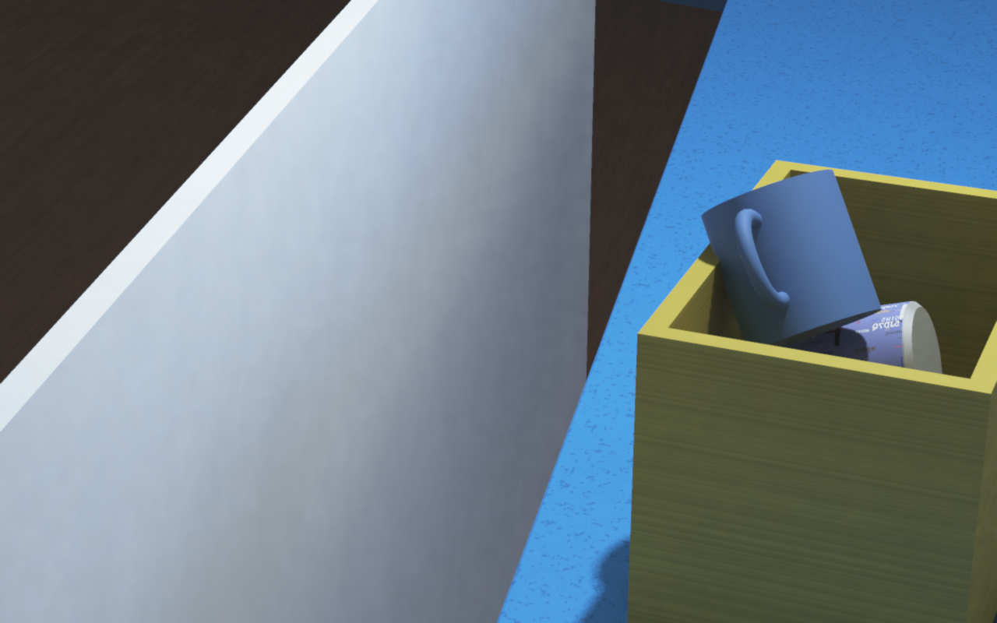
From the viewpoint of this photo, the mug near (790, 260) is 4.3 feet away.
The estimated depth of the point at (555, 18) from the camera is 8.2 feet.
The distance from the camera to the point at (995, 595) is 4.5 feet.
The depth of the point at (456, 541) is 7.2 feet.
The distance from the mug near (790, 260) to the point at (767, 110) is 3.2 feet.
